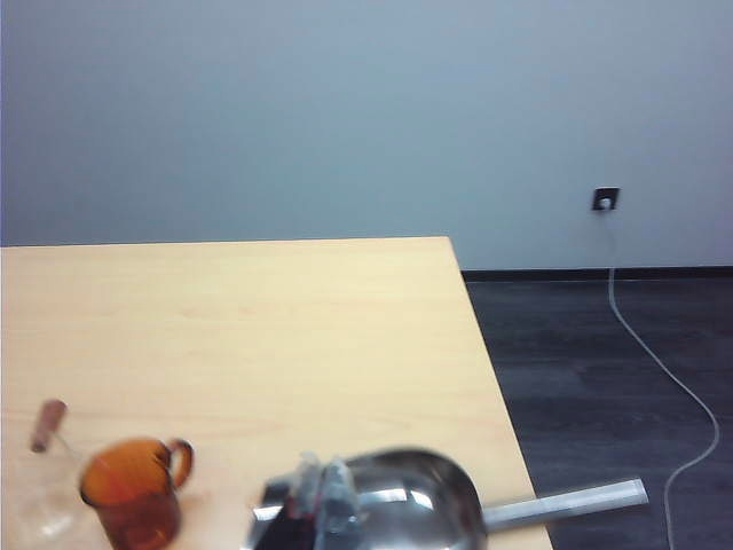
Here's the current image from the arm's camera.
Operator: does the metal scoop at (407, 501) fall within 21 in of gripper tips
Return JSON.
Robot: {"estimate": true}
